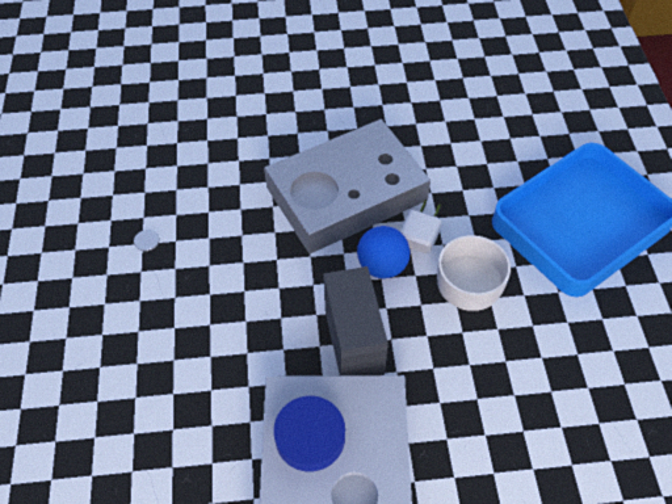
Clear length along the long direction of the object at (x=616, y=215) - 12.3 centimeters
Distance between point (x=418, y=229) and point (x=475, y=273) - 6.0 centimeters
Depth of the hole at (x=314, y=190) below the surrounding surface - 0.7 centimeters
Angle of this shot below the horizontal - 56 degrees
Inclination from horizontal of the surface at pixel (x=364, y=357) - 90 degrees
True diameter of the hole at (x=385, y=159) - 1.3 centimeters
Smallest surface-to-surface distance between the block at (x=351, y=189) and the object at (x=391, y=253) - 1.9 centimeters
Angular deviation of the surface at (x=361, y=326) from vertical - 90 degrees
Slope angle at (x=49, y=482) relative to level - 0 degrees
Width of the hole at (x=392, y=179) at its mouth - 1.3 centimeters
